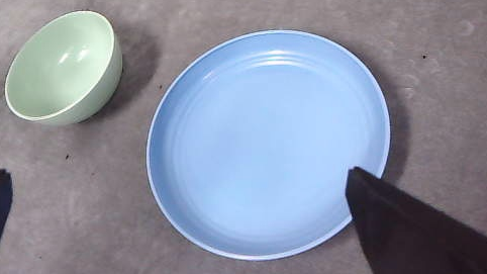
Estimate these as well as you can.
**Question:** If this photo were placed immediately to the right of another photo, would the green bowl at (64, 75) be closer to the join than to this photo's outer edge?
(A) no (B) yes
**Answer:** B

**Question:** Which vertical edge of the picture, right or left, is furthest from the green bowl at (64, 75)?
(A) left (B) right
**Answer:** B

